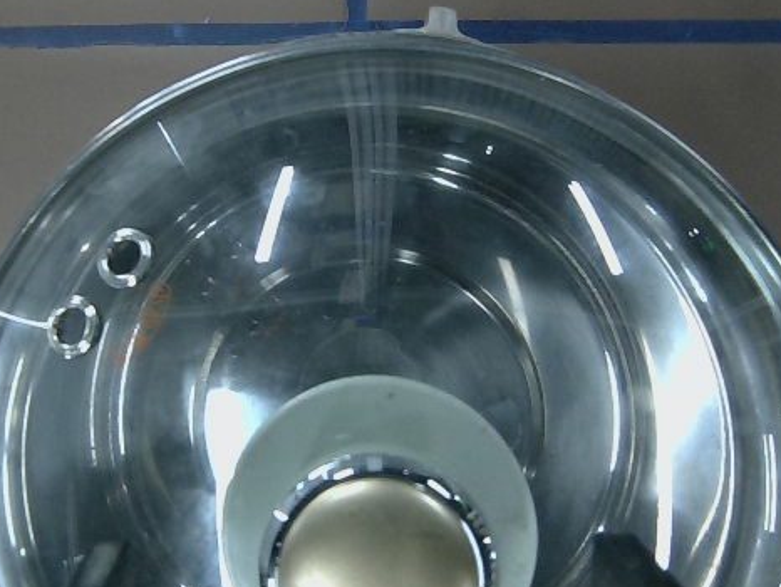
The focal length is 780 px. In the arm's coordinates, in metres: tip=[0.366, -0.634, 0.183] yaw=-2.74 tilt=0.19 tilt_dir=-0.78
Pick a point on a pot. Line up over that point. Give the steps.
Pot: at (379, 321)
Spot straight below the gripper: (355, 556)
Gap right in the image ≈ 0.009 m
Gap up in the image ≈ 0.048 m
Image right, in the arm's axes = (cos(yaw), sin(yaw)) = (cos(-2.74), sin(-2.74)) = (-0.920, -0.391)
Image up, in the arm's axes = (-sin(yaw), cos(yaw)) = (0.391, -0.920)
Move = gap right × image right + gap up × image up = 0.009 × (-0.920, -0.391) + 0.048 × (0.391, -0.920) = (0.010, -0.048) m
New position = tip + move = (0.366, -0.634) + (0.010, -0.048) = (0.376, -0.682) m
Distance to move = √(0.010² + (-0.048)²) = 0.049 m
Lined up to begin with (within 0.02 m)? 0.049 ≥ 0.02, so no
